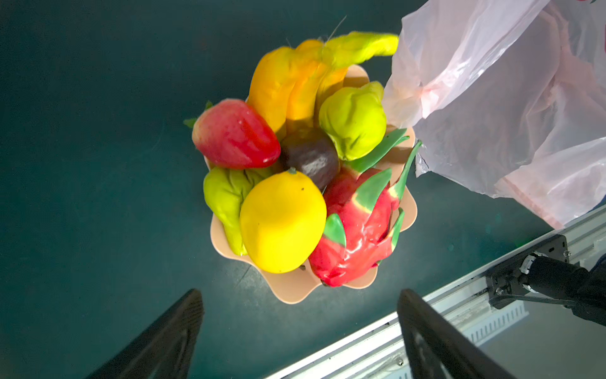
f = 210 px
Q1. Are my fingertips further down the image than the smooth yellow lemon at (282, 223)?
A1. yes

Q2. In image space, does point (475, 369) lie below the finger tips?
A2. yes

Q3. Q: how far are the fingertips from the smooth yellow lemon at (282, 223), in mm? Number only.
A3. 64

